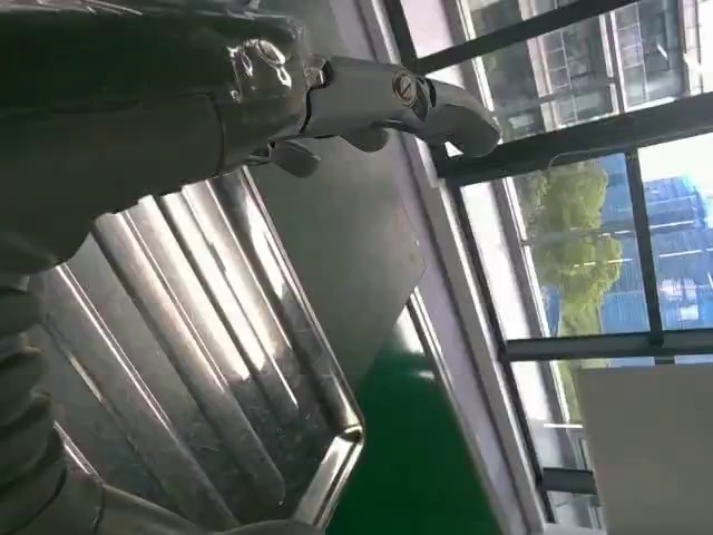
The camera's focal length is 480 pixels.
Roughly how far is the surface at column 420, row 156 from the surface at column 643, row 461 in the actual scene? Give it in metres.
2.162 metres
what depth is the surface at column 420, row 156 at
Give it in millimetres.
2304 millimetres
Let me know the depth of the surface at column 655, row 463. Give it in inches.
103.7 inches
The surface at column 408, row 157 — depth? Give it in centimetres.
231.5 centimetres
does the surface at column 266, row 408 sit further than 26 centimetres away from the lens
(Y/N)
Y
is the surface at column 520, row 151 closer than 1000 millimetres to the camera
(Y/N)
N
